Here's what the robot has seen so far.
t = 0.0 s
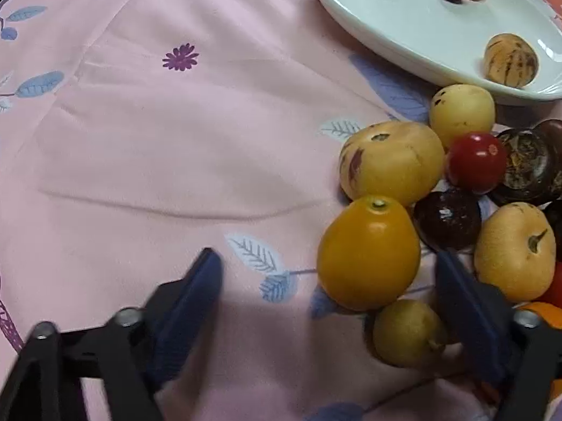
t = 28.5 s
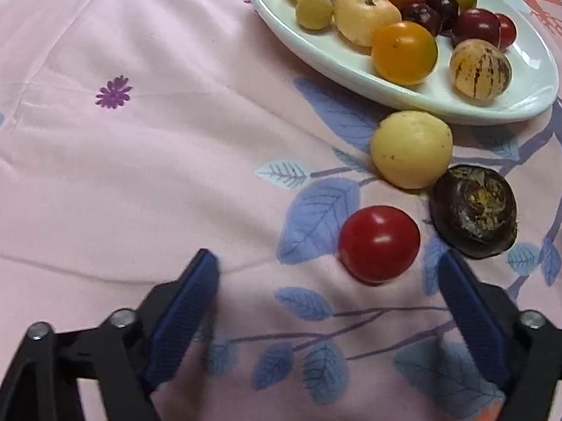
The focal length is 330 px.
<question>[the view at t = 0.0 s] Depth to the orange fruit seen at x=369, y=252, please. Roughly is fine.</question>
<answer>10 centimeters</answer>
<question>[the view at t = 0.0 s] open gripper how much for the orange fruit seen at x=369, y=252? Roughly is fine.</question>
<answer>4 centimeters</answer>
